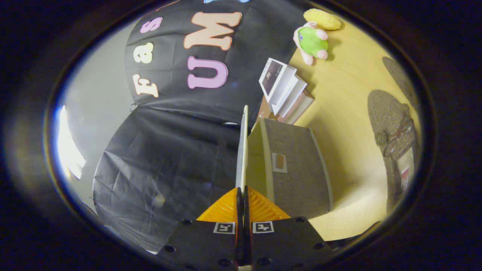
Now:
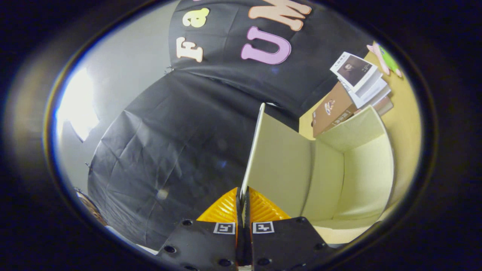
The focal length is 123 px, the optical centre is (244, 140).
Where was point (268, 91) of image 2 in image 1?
[220, 113]
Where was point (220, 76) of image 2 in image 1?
[177, 107]
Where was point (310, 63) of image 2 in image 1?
[247, 78]
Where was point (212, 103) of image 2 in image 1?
[174, 133]
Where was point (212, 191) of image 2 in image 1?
[190, 207]
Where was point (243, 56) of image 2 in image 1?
[190, 86]
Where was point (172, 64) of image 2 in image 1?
[135, 101]
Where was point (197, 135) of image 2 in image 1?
[167, 164]
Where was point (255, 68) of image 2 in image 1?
[204, 94]
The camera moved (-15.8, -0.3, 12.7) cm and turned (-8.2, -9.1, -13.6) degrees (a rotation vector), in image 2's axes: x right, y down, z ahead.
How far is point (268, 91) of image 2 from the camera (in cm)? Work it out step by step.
In image 1: (220, 113)
Lens distortion: too large to triangulate
Depth ≈ 92.7 cm
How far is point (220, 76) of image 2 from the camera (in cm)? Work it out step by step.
In image 1: (177, 107)
Lens distortion: too large to triangulate
Depth ≈ 93.6 cm
